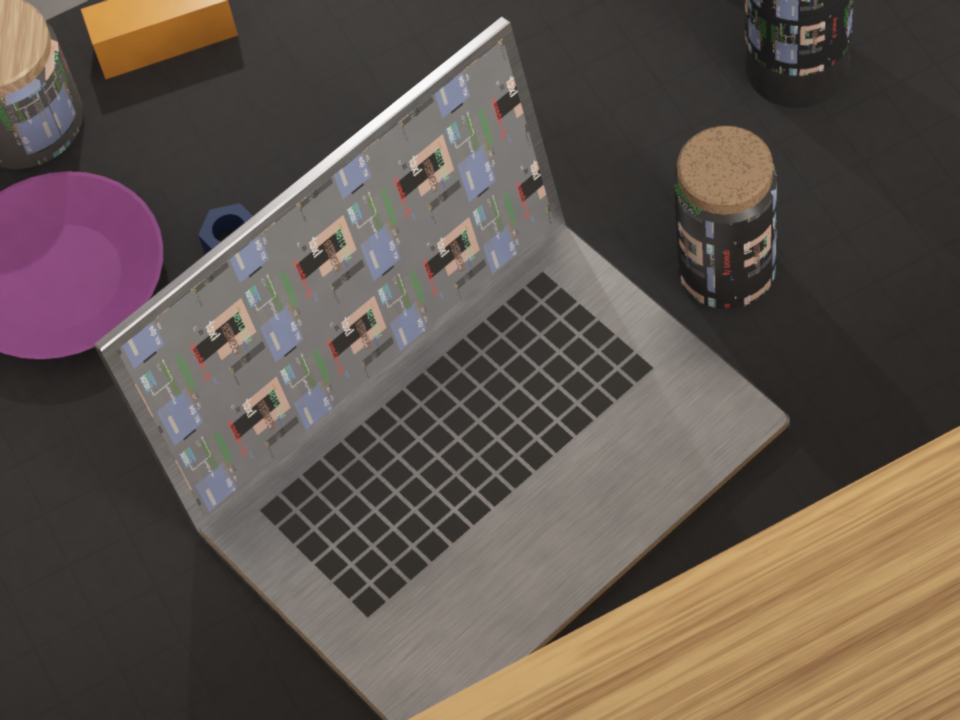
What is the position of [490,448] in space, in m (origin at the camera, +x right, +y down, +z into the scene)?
(0.007, 0.060, 1.744)

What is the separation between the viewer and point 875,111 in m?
1.865

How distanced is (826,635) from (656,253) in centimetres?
35.3

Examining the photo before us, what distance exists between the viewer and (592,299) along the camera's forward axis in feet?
5.892

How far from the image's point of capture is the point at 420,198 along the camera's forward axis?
1702 mm

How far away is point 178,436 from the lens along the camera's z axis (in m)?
1.666

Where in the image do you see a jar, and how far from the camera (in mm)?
(726, 217), 1692 mm

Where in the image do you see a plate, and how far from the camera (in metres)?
[72,262], 1.861 metres

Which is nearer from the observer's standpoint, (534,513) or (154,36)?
(534,513)

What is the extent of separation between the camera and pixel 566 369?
5.804ft

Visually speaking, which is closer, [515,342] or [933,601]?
[933,601]

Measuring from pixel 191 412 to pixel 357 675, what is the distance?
0.663 ft

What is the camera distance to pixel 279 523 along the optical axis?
1732 mm

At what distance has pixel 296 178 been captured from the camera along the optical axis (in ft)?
6.181

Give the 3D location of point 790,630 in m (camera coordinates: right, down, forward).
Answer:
(0.187, 0.163, 1.548)

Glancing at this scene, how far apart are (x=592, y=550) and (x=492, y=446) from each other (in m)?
0.104

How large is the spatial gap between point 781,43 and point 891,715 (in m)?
0.474

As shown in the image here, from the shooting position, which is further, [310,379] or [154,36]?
[154,36]

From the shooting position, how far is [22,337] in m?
1.825
